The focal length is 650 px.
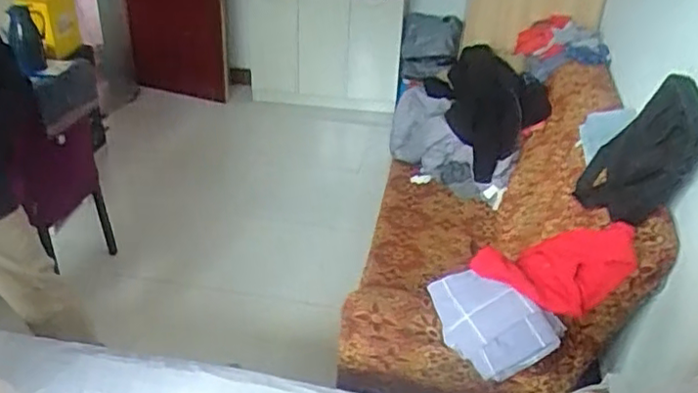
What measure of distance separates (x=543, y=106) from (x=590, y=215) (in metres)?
0.663

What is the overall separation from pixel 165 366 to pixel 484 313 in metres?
0.702

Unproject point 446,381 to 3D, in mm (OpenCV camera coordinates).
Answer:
(227, 436, 1521)

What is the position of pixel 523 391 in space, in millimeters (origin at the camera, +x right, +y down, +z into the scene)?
(401, 452, 1512)

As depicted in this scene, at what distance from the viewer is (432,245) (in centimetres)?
206.4

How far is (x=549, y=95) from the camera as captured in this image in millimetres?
2236

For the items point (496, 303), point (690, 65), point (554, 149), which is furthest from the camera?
point (554, 149)

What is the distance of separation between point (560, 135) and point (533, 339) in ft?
3.210

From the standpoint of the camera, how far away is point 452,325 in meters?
1.442

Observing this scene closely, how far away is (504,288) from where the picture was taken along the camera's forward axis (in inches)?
57.29

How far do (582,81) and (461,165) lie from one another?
1.534 feet

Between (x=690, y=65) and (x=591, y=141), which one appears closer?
(x=690, y=65)

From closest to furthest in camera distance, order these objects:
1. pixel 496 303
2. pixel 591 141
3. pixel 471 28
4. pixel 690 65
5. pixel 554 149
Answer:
pixel 496 303
pixel 690 65
pixel 591 141
pixel 554 149
pixel 471 28

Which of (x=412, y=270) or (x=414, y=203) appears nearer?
(x=412, y=270)

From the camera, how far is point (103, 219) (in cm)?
224.3

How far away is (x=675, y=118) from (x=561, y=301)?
0.503 m

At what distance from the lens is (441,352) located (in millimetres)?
1466

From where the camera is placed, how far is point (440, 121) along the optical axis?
8.037ft

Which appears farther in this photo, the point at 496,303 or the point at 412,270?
the point at 412,270

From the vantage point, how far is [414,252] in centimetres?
202.0

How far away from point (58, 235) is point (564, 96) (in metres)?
1.805

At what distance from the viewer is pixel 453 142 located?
7.679 feet

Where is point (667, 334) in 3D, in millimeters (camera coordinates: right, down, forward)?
(705, 310, 1491)
